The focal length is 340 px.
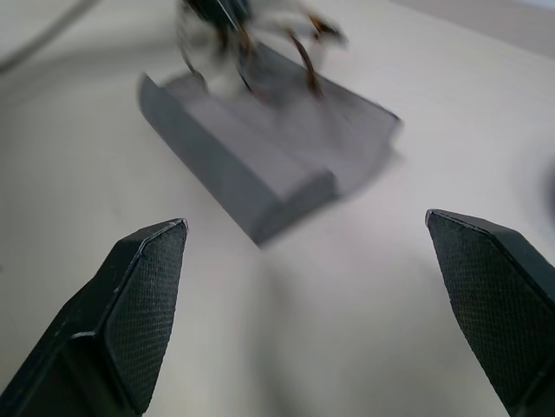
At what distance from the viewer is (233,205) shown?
0.616 feet

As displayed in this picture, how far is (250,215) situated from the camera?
0.577 feet

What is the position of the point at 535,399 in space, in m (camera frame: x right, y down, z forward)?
(0.047, 0.035, 0.061)

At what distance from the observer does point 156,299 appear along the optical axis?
0.246 feet

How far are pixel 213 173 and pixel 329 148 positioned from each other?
0.287 ft

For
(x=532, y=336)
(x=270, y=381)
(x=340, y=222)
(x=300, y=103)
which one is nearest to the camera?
(x=532, y=336)

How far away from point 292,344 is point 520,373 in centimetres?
9.5

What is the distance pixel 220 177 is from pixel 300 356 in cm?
10.3

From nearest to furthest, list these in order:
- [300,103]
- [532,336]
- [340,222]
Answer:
[532,336] < [340,222] < [300,103]

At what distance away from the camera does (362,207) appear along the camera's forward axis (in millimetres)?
204

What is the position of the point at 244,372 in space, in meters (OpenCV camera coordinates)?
(-0.012, 0.067, 0.137)

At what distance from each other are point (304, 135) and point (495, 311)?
0.198 metres

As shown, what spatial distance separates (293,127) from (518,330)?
21.4 centimetres

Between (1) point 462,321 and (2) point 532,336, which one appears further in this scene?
(1) point 462,321

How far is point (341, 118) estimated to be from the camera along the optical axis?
10.24 inches

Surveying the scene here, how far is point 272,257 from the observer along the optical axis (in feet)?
0.589

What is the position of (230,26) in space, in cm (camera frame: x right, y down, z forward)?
(-2.7, -10.6, 20.3)

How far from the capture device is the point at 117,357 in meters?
0.059

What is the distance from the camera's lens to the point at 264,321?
0.152 meters

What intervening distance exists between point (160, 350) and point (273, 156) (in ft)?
0.566

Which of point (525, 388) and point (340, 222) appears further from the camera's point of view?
point (340, 222)

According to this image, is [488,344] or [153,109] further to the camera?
[153,109]

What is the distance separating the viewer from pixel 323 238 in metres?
0.189
